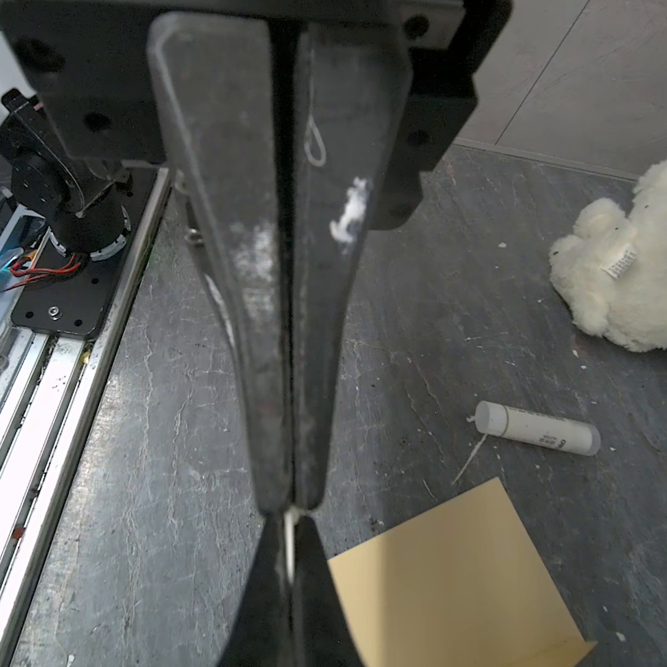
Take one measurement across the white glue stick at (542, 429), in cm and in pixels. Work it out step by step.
Actual size ≈ 10.4 cm
Edges: (474, 415), (600, 442)
Apparent size = √((600 − 474)² + (442 − 415)²) = 129 px
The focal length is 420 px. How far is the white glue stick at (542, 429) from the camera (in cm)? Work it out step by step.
Distance from the camera = focal length × actual size / apparent size = 420 × 10.4 / 129 = 33.9 cm
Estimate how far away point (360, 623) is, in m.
0.28
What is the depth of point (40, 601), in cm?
26.6
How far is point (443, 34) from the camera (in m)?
0.10
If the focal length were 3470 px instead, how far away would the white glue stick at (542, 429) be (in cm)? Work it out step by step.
Distance from the camera = focal length × actual size / apparent size = 3470 × 10.4 / 129 = 279.8 cm
